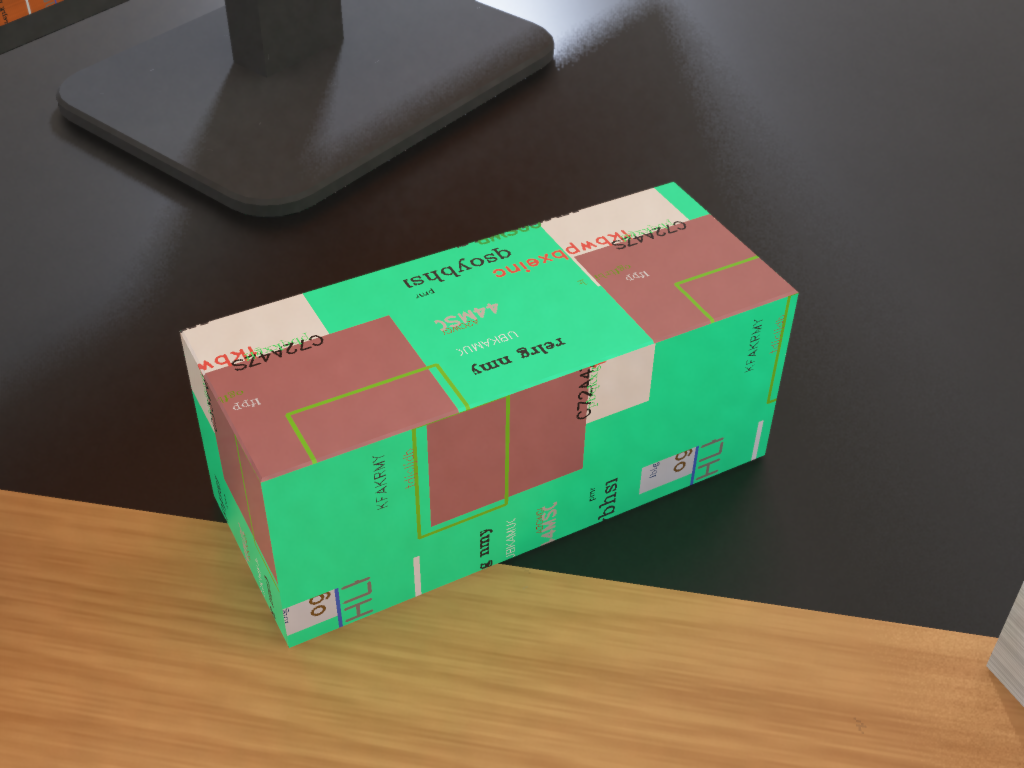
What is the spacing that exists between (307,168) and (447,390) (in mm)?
243

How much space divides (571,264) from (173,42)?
348 mm

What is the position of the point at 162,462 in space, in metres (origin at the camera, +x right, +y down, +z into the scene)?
(-0.125, 0.028, 0.456)

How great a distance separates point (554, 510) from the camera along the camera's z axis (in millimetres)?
420

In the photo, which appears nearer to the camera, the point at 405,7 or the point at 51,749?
the point at 51,749

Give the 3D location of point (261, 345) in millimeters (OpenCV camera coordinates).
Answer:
(-76, -12, 387)

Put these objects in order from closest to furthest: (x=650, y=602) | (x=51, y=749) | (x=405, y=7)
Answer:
(x=51, y=749)
(x=650, y=602)
(x=405, y=7)

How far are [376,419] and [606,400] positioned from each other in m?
0.076

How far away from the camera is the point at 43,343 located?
1.653ft

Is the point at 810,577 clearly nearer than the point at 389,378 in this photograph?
No

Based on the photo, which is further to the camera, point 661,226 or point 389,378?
point 661,226

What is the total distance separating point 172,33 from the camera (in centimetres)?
67.8

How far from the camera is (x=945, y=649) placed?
0.400 m

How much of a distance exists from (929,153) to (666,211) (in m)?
0.235

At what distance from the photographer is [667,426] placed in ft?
1.383

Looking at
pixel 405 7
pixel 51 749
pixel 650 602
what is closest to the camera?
pixel 51 749

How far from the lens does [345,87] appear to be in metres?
0.637

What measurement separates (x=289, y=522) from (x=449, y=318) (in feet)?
0.271

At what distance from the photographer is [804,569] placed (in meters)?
0.424

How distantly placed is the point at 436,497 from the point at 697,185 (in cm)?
26.7

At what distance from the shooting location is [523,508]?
41.1 centimetres

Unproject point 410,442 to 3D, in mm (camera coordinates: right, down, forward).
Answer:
(-29, 17, 365)

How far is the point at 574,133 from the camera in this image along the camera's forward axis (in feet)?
2.057
